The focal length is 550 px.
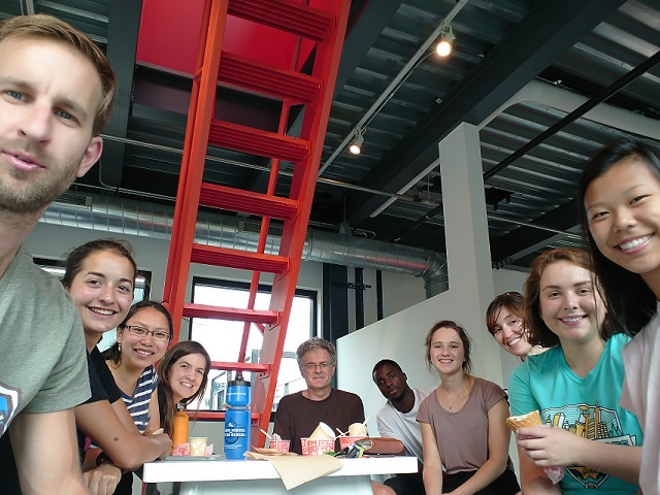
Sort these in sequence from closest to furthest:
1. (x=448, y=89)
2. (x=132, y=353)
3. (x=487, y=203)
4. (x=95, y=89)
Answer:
1. (x=95, y=89)
2. (x=132, y=353)
3. (x=448, y=89)
4. (x=487, y=203)

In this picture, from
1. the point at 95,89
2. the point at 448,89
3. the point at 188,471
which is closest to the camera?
the point at 95,89

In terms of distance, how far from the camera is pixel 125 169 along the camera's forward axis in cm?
613

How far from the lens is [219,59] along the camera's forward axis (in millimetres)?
2657

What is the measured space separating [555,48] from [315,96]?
186 centimetres

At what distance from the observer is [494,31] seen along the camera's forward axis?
4083 millimetres

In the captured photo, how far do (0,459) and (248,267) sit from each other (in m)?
1.85

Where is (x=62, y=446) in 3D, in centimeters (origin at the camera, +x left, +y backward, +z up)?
(51, -105, -38)

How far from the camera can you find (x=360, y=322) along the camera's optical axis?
7.38 meters

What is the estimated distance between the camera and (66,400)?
1033 mm

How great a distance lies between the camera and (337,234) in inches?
252

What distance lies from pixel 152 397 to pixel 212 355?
15.2 feet

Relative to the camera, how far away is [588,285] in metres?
1.64

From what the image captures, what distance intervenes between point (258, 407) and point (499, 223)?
5217 millimetres

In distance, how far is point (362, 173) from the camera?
6154 mm

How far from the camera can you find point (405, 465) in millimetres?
1620

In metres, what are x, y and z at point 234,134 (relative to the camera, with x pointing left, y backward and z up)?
(0.49, -2.85, 0.58)

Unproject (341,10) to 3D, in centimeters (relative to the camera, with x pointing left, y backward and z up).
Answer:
(-6, -287, 123)

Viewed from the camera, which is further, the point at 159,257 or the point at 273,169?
the point at 159,257

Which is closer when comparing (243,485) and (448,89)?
(243,485)

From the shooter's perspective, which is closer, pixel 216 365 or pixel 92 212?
pixel 216 365

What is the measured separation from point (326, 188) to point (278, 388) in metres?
2.79

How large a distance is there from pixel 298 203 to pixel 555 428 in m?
1.88
